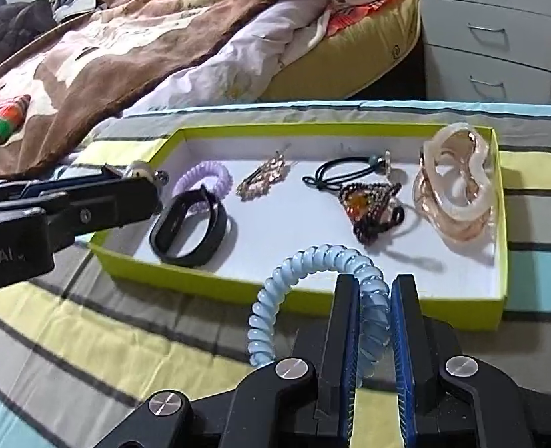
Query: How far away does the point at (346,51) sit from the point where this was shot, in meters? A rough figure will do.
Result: 0.89 meters.
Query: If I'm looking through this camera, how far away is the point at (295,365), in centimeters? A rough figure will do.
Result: 8 centimeters.
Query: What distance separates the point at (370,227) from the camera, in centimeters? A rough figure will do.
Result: 25 centimeters.
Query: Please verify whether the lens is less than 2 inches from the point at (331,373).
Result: No.
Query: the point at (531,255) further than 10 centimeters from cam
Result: Yes.
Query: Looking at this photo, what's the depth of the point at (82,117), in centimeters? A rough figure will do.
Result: 67 centimeters.
